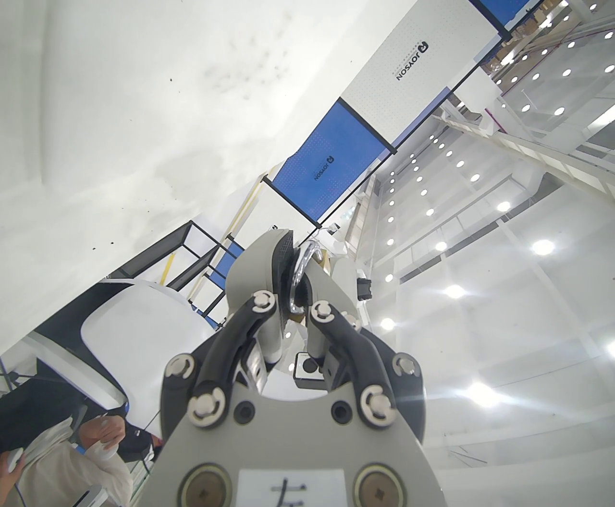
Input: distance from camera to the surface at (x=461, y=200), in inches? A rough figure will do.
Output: about 381 inches
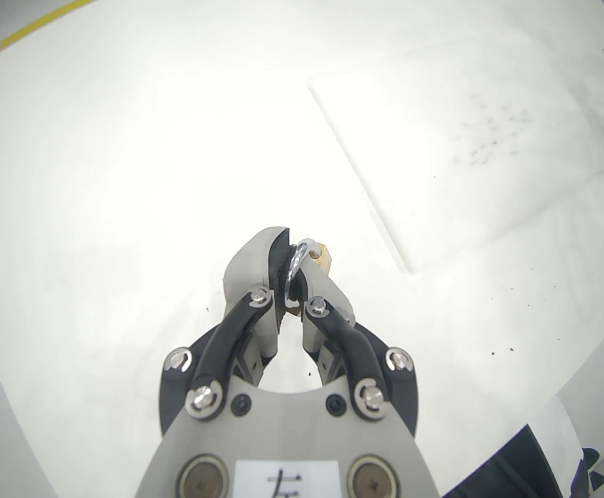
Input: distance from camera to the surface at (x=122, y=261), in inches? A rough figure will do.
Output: about 7 inches
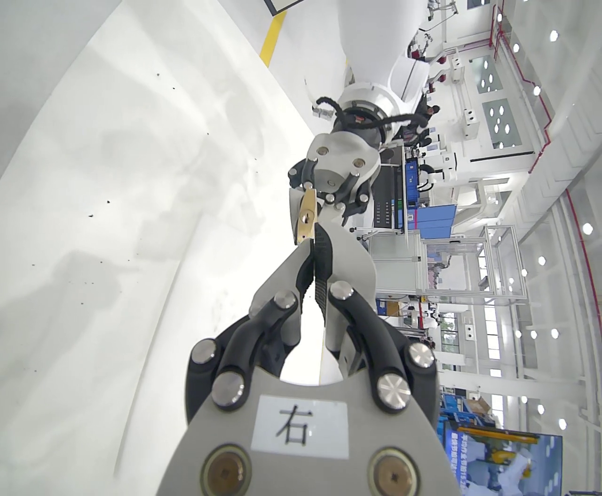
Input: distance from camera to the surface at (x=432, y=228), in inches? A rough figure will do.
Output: about 286 inches
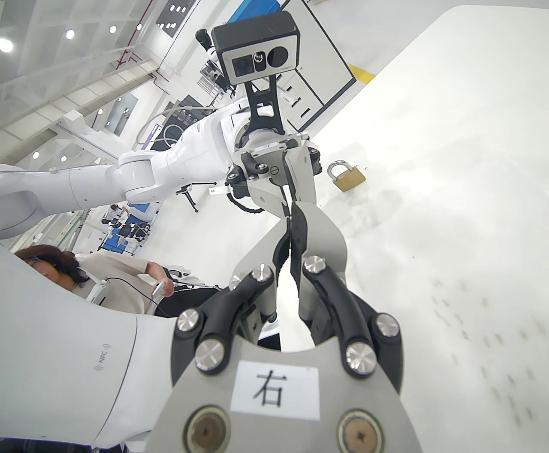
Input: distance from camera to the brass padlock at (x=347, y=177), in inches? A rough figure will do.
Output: about 13 inches
